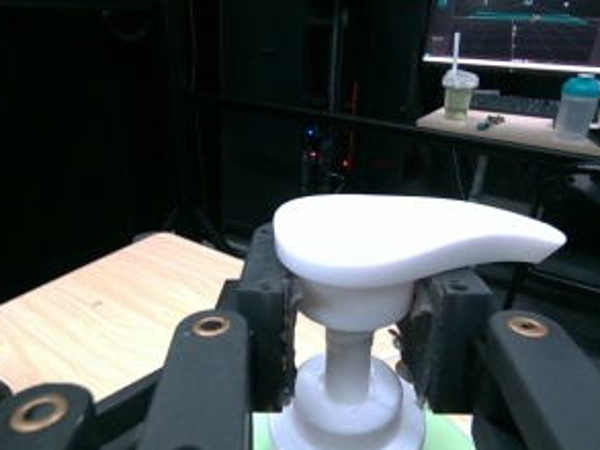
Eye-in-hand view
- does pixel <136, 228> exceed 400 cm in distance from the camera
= No
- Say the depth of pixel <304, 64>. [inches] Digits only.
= 65.0
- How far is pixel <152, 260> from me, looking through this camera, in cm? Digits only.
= 77.6
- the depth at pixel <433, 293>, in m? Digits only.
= 0.081
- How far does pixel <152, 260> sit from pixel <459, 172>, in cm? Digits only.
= 167.0
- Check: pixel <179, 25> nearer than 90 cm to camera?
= No
